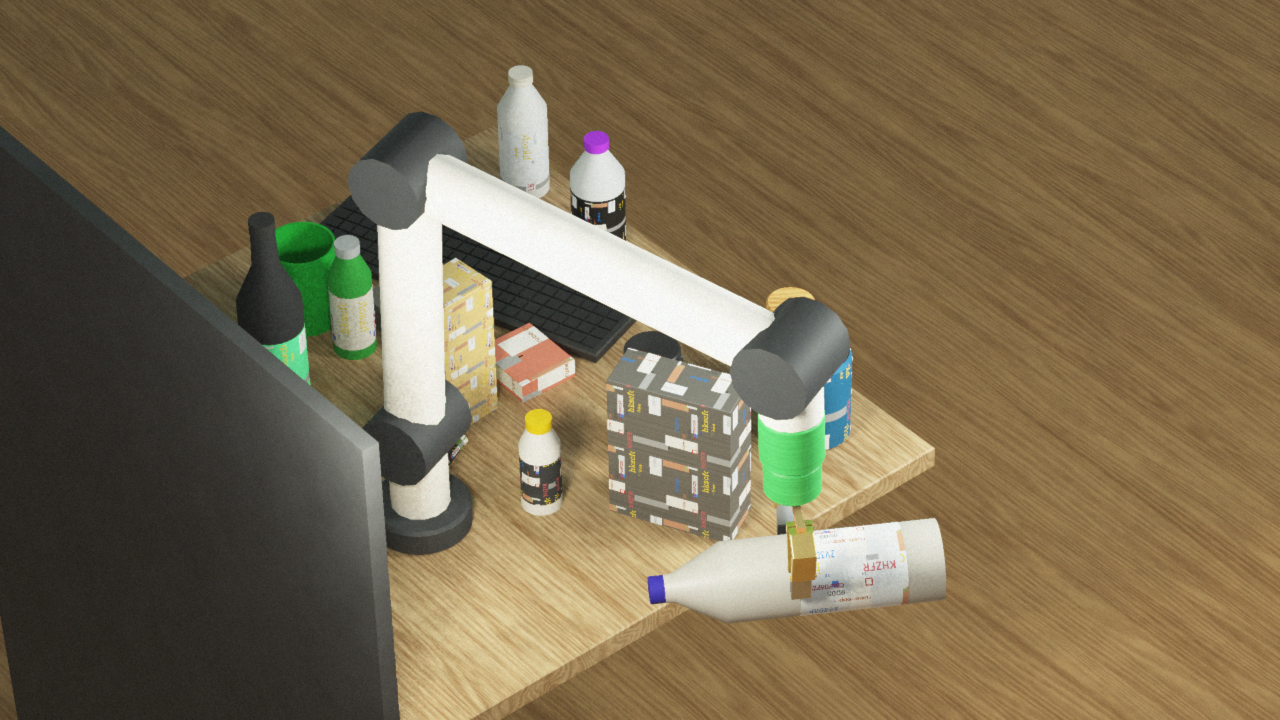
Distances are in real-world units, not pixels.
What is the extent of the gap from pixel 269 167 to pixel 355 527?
2.285 m

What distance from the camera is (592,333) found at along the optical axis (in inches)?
177.79

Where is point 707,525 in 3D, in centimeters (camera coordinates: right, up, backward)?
(7.6, -18.6, -424.6)

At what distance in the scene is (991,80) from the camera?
6152 millimetres

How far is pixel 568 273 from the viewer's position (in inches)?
152.53

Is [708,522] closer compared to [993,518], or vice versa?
[708,522]

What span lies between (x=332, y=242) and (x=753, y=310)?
33.54 inches

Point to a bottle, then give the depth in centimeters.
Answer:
(540, 465), 424.5 centimeters

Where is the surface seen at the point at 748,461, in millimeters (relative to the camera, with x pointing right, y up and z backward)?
(122, -114, -4237)

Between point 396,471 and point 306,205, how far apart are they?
1.796 metres

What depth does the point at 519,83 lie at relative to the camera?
4650mm

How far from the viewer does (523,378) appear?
4437mm

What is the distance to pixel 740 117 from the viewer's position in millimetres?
6083

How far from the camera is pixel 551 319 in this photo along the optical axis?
453.8 cm

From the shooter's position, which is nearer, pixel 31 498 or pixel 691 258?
pixel 31 498

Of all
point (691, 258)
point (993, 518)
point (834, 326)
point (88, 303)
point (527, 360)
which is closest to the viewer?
point (834, 326)

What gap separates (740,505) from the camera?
425.0 centimetres

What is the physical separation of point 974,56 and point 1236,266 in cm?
66.9
